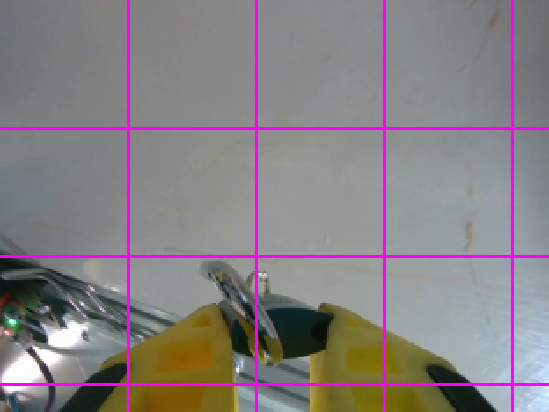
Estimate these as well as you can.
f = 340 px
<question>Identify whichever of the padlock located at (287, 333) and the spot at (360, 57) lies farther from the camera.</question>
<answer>spot at (360, 57)</answer>
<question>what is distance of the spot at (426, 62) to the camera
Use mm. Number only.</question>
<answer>112</answer>
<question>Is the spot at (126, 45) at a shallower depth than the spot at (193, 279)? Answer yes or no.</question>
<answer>yes</answer>
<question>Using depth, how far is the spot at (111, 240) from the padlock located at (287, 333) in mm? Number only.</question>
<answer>200</answer>
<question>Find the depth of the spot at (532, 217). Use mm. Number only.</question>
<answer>121</answer>
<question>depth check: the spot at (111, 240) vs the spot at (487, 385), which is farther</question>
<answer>spot at (111, 240)</answer>
